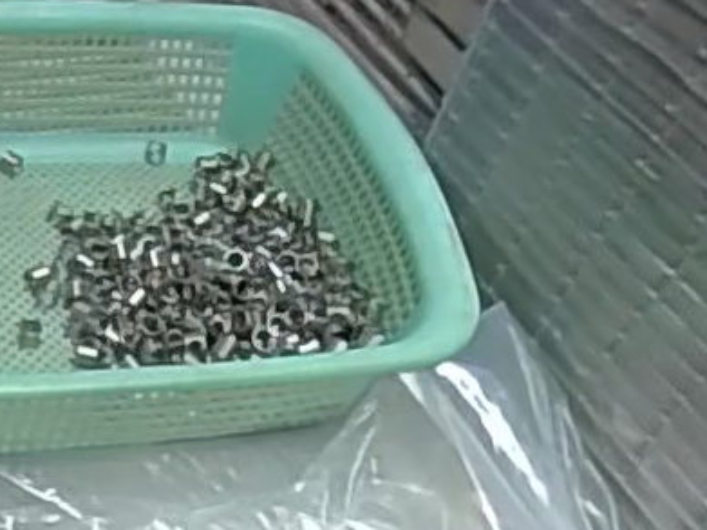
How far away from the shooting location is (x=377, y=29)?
23.70 inches

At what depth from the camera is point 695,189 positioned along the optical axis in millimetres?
383

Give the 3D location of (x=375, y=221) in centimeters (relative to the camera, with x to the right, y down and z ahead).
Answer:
(0.7, -1.9, 50.2)

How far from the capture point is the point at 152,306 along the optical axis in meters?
0.475

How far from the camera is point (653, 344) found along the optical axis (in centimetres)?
40.9

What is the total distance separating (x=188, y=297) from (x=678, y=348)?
0.186m

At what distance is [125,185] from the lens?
1.761ft

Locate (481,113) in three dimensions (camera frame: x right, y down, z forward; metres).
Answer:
(0.046, -0.060, 0.465)

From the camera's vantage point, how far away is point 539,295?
0.447 meters

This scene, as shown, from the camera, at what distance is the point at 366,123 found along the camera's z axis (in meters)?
0.518

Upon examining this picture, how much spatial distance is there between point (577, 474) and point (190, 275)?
168mm

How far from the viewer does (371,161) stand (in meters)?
0.510

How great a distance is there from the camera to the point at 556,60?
43.1 cm

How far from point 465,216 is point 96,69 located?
18.6cm

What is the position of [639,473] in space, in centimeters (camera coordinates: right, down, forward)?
(9.2, 7.1, 42.7)

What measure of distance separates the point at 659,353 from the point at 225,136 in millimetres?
243
